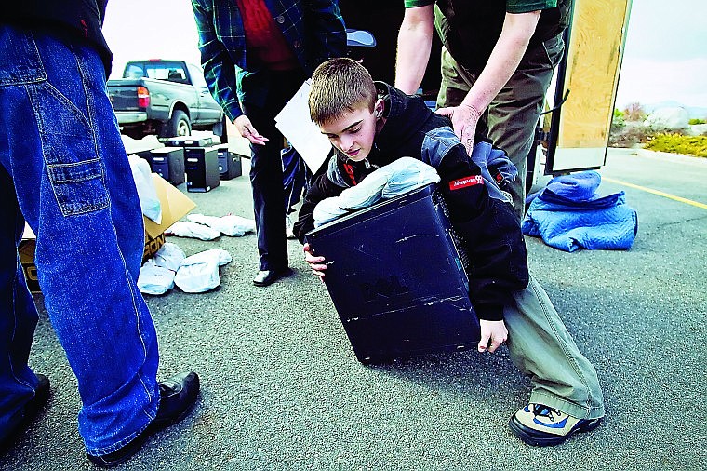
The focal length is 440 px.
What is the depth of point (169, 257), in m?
2.107
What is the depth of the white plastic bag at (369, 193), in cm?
109.0
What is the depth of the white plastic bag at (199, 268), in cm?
197.8
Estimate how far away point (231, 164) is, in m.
4.941
